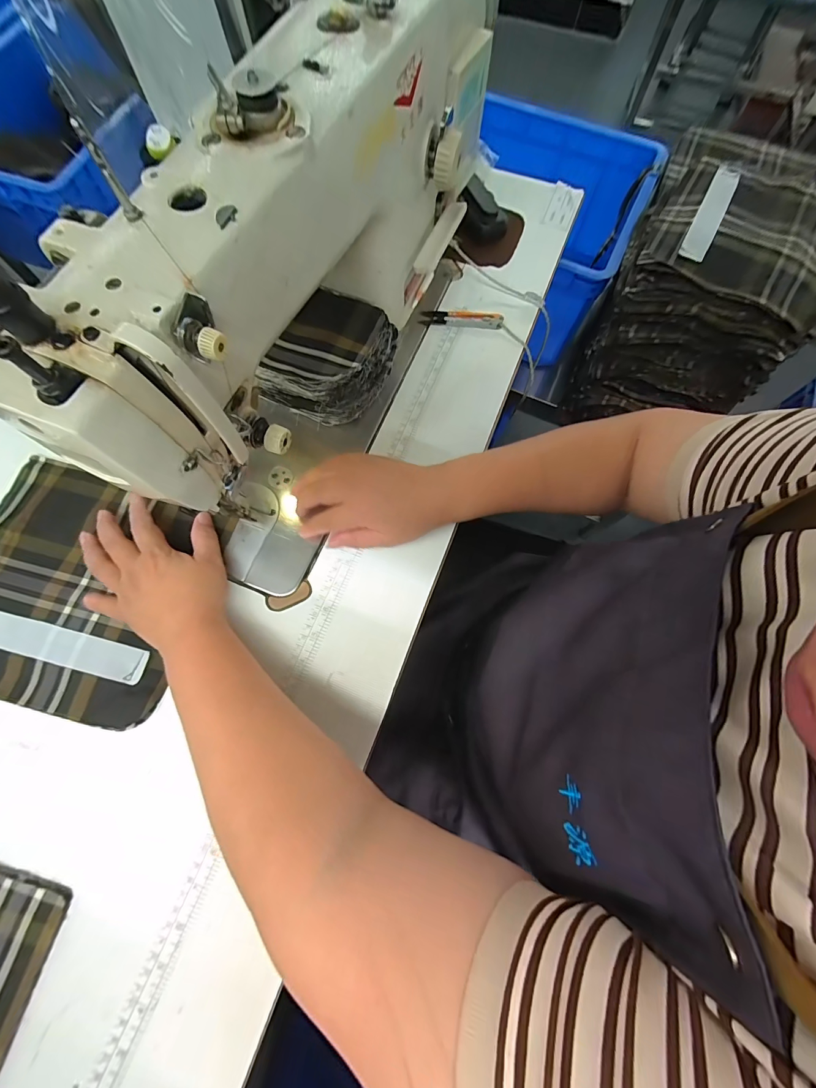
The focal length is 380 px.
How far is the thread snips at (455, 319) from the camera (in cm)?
46.8
